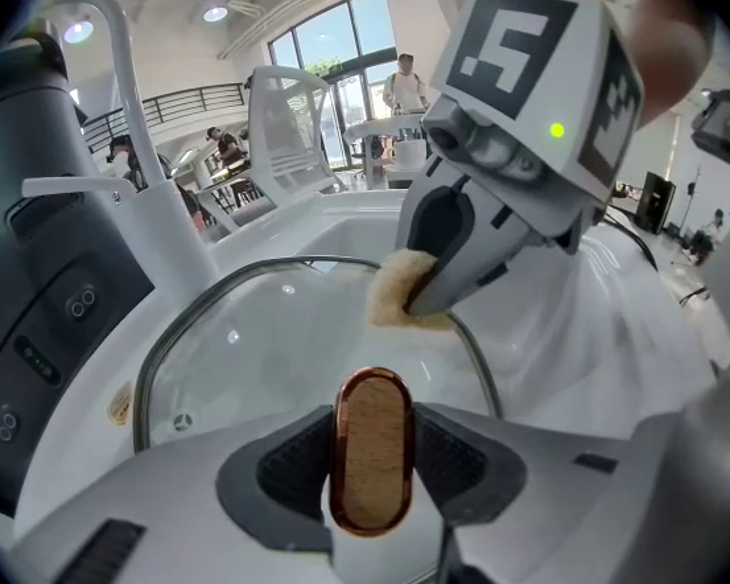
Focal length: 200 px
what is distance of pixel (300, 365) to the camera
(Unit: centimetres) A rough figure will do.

The camera is 21cm from pixel (300, 365).

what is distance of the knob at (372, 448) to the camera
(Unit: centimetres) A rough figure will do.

The camera is 7cm from the knob at (372, 448).

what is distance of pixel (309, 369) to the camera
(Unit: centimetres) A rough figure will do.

The camera is 21cm from pixel (309, 369).

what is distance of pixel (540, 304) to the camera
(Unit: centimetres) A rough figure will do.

The camera is 19cm from pixel (540, 304).

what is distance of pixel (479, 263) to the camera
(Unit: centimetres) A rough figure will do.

The camera is 10cm from pixel (479, 263).

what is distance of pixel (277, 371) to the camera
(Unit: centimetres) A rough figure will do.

The camera is 19cm from pixel (277, 371).

